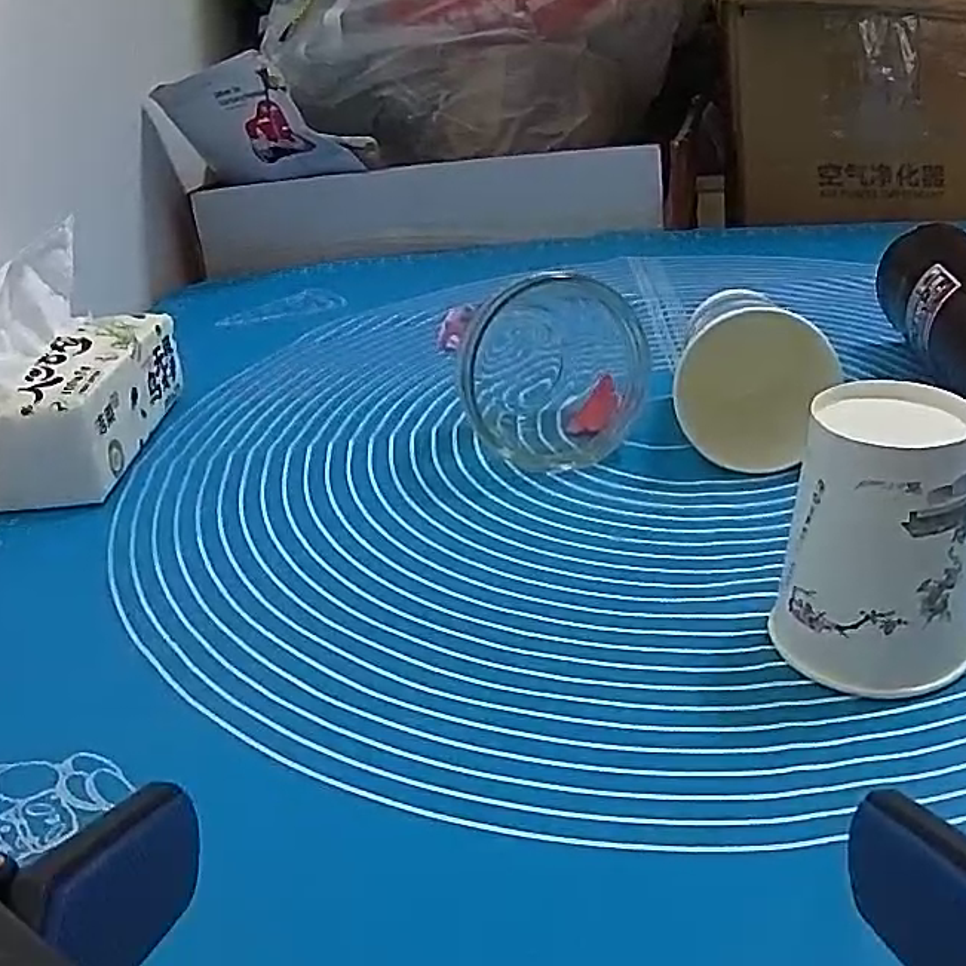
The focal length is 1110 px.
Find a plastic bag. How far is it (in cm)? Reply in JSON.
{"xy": [484, 20], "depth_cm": 80.0}
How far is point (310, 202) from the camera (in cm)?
80.2
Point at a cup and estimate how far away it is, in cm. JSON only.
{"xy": [871, 616], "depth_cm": 31.2}
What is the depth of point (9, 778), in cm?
31.7
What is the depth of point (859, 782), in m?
0.29
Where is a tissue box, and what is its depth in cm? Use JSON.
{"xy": [55, 442], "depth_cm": 46.5}
